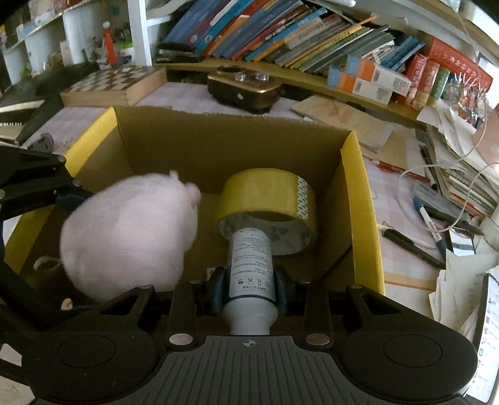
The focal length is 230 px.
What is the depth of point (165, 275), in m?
0.11
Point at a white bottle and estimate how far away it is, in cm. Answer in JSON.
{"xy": [251, 268], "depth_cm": 12.9}
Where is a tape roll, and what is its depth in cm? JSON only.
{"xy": [268, 193], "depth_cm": 17.6}
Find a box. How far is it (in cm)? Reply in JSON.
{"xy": [218, 139], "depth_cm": 19.8}
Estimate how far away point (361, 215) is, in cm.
13.4
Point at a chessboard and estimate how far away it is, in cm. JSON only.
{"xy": [112, 84], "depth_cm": 38.8}
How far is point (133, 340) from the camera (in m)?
0.05
